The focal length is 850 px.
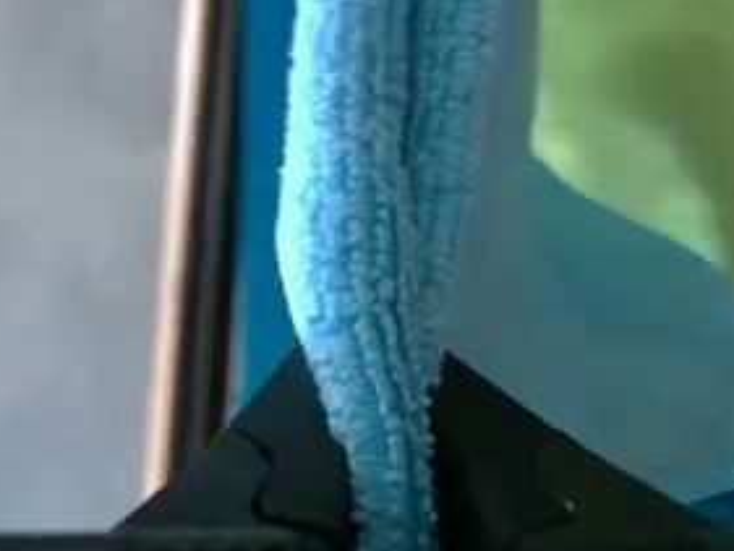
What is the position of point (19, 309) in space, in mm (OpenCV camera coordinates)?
(-669, 66, 1583)

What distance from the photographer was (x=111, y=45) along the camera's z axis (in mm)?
1530

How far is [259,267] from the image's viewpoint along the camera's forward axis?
304 millimetres

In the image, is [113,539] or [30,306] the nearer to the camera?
[113,539]

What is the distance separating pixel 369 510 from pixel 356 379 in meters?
0.01

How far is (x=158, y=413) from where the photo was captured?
38.5 centimetres

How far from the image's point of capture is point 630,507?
0.06 meters

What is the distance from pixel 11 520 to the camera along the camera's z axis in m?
1.56

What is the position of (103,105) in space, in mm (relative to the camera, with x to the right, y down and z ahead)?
(-494, -317, 1529)

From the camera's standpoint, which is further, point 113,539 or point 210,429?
point 210,429

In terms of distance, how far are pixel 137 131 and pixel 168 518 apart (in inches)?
59.52

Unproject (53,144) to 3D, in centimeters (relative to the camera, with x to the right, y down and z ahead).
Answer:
(-60.7, -25.1, 157.7)

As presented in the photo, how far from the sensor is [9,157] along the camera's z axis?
1.63m

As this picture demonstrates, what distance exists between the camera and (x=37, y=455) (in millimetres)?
1541

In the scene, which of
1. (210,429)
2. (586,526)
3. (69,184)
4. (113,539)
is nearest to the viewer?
(113,539)

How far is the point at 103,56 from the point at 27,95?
0.20m

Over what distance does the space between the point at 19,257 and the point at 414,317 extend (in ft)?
5.43

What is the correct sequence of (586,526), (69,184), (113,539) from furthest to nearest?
(69,184) > (586,526) > (113,539)

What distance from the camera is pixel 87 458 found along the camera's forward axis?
1.49m

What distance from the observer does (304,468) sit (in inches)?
2.66

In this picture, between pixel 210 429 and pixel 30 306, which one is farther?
pixel 30 306
